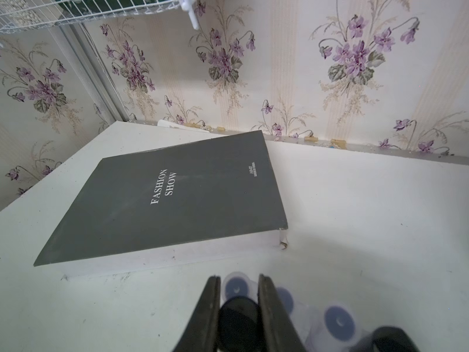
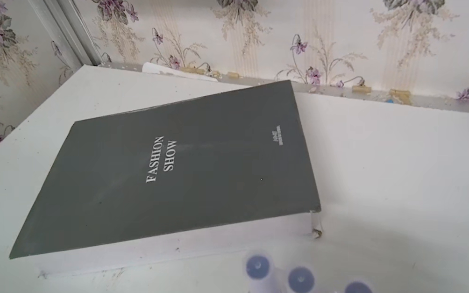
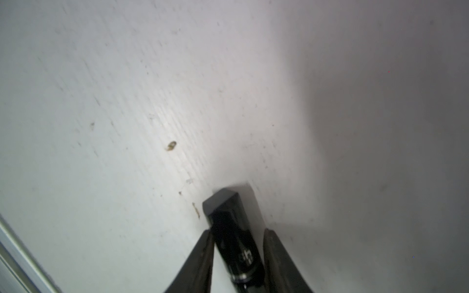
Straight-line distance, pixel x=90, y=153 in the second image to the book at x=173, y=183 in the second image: 11.6 centimetres.
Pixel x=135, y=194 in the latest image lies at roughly 9.8 centimetres from the camera.
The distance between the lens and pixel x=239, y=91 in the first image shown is 37.8 centimetres.
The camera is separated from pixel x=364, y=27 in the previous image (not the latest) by 37.3 centimetres.
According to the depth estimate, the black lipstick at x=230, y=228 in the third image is 8.1 centimetres from the camera.
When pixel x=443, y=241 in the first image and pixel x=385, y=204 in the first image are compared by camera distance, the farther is pixel x=385, y=204 in the first image.
